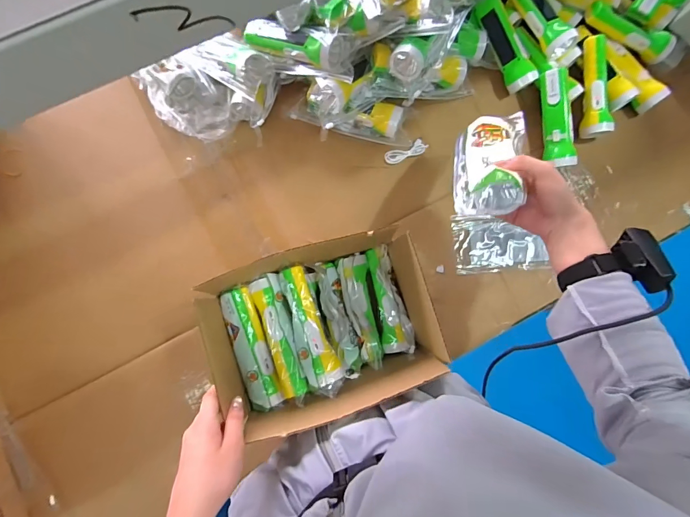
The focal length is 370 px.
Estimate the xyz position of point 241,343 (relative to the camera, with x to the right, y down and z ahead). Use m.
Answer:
(-0.144, 0.117, 0.514)

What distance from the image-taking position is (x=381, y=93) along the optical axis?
0.648 metres

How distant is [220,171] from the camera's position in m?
0.647

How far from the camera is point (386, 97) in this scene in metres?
0.649

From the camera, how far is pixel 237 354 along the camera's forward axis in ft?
1.688

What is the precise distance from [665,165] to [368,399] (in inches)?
28.75

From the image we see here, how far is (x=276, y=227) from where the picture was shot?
2.120 feet

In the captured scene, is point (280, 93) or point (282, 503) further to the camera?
point (280, 93)

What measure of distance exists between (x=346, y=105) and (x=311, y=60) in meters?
0.086

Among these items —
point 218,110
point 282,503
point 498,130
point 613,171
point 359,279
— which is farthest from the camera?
point 613,171

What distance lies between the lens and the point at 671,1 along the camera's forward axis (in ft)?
2.275

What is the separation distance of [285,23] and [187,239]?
0.384m

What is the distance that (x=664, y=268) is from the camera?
1.240ft

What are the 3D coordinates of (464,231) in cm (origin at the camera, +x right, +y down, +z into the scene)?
(21.5, -4.8, 66.9)

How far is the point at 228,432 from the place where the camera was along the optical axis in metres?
0.402

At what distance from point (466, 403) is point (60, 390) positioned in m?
0.640

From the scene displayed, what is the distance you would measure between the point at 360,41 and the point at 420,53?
97 millimetres

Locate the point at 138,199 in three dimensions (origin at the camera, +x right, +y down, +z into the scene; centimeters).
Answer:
(-34.6, -9.9, 62.4)

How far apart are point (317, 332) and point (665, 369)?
1.217 ft

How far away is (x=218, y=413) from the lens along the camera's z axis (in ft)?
1.373

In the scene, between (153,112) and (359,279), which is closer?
(359,279)

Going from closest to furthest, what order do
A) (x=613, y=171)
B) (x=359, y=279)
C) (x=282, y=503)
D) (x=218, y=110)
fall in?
(x=282, y=503) → (x=359, y=279) → (x=218, y=110) → (x=613, y=171)
